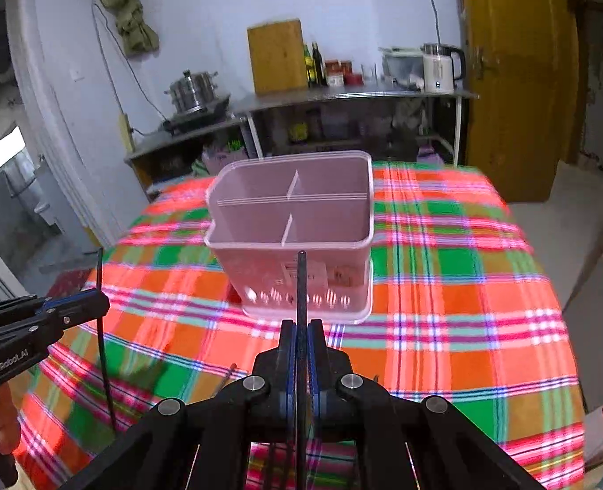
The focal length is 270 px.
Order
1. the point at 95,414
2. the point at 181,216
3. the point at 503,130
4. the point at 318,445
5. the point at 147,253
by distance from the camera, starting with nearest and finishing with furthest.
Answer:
the point at 318,445, the point at 95,414, the point at 147,253, the point at 181,216, the point at 503,130

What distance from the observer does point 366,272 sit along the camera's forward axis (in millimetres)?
227

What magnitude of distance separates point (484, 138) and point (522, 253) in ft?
4.251

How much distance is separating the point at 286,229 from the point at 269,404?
18.3cm

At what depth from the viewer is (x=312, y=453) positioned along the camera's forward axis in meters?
0.178

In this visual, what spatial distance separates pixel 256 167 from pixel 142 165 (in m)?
1.449

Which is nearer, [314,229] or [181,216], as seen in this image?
[314,229]

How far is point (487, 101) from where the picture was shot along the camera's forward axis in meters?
1.034

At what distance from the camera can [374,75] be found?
4.352 ft

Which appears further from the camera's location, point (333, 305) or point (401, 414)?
point (333, 305)

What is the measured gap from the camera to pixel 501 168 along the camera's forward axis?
1277 mm

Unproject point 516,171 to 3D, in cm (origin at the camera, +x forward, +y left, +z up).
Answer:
(127.6, -135.8, 48.4)

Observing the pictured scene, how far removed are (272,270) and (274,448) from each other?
0.528ft

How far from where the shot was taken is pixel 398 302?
0.277m

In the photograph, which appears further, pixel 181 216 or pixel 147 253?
pixel 181 216

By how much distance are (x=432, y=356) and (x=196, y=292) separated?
0.951ft

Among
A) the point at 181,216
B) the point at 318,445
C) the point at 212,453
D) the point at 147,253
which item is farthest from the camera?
the point at 181,216

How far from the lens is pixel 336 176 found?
26.4 cm

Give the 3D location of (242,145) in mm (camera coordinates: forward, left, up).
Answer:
(1274, 290, 498)

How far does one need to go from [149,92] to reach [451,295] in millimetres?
1920

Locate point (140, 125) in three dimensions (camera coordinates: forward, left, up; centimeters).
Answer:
(132.9, 97.3, 74.5)

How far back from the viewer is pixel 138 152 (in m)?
1.235

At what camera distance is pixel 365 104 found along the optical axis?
137.7 cm
